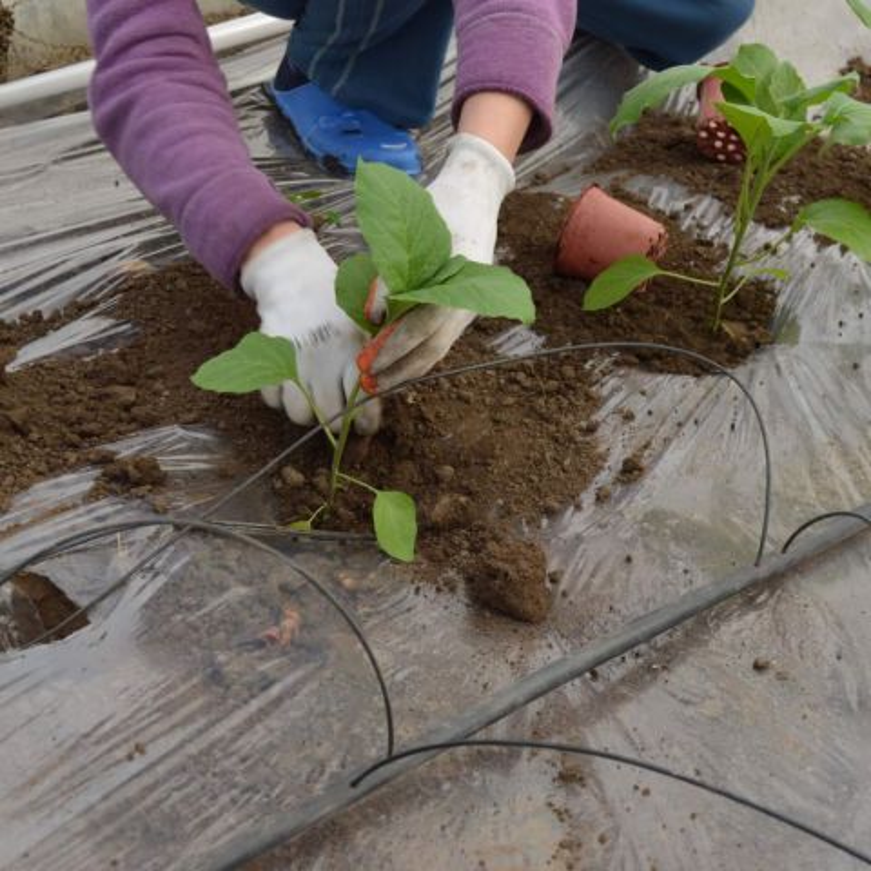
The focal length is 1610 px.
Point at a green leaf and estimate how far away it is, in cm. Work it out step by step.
Position in the image: (479, 293)
Edges: (392, 294), (530, 296)
Size in the image = √((530 − 392)² + (296 − 294)²) = 138 px
Actual size ≈ 8.9 cm
Distance from the camera = focal length × actual size ÷ size in the image = 1610 × 8.9 ÷ 138 = 103.8 cm
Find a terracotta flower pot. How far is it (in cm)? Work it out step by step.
Position in the image: (605, 234)
Edges: (557, 245), (659, 224)
Size in the image = √((659 − 557)² + (245 − 224)²) = 104 px
Actual size ≈ 9.0 cm
Distance from the camera = focal length × actual size ÷ size in the image = 1610 × 9.0 ÷ 104 = 139.3 cm
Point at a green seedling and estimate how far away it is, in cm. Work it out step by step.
Position in the image: (407, 285)
Edges: (294, 528), (429, 195)
Size in the image = √((429 − 294)² + (528 − 195)²) = 359 px
Actual size ≈ 23.7 cm
Distance from the camera = focal length × actual size ÷ size in the image = 1610 × 23.7 ÷ 359 = 106.3 cm
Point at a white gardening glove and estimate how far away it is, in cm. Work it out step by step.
Position in the image: (470, 238)
Edges: (389, 389), (492, 146)
Size in the image = √((492 − 389)² + (389 − 146)²) = 264 px
Actual size ≈ 19.6 cm
Distance from the camera = focal length × actual size ÷ size in the image = 1610 × 19.6 ÷ 264 = 119.5 cm
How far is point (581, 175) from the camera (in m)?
1.603
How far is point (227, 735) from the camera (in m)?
1.078
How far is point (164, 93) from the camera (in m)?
1.204
